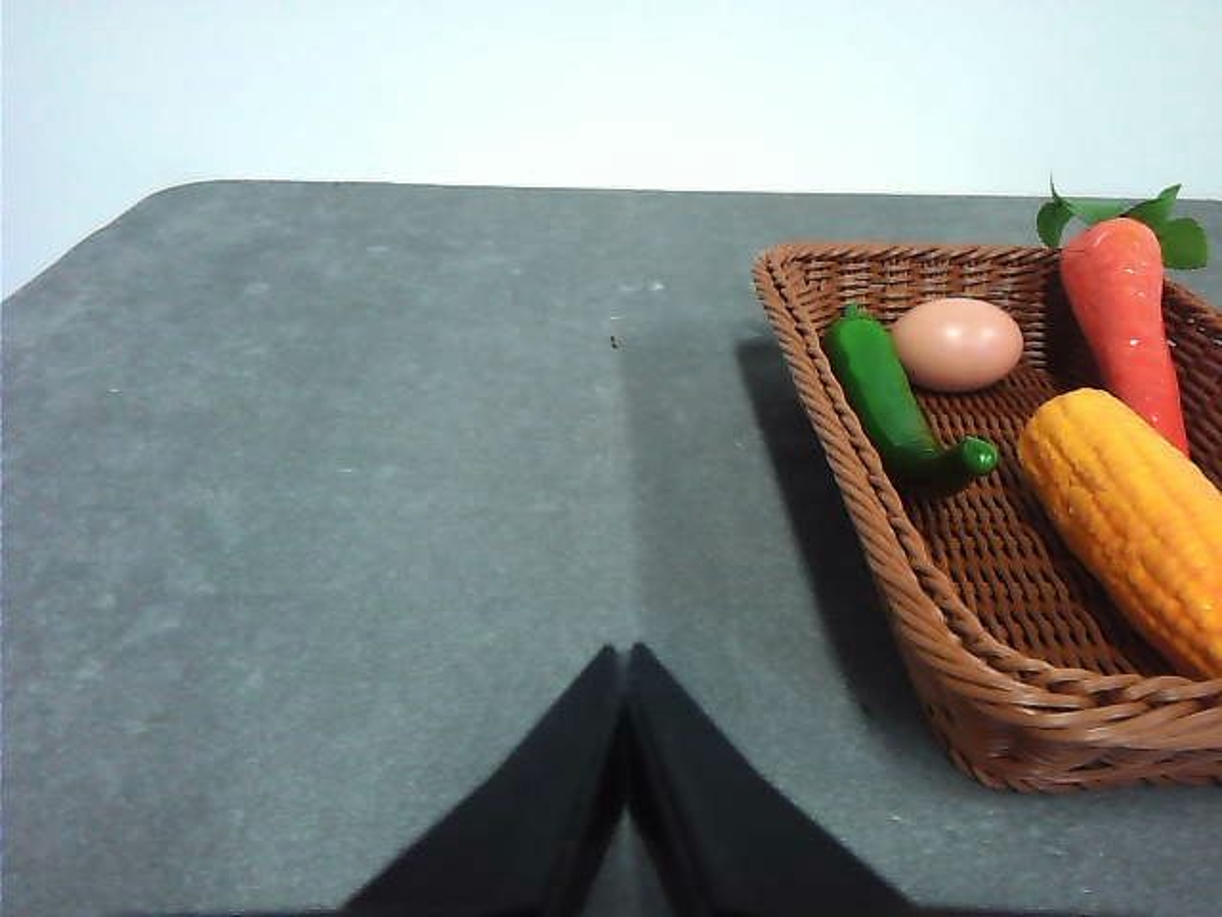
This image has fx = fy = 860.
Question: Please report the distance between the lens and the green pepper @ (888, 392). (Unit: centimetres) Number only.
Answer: 36.1

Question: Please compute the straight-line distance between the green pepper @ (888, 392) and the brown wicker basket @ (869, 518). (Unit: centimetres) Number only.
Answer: 12.7

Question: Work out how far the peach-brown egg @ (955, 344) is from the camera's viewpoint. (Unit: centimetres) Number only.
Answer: 39.5

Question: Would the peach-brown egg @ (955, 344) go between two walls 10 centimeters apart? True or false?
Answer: True

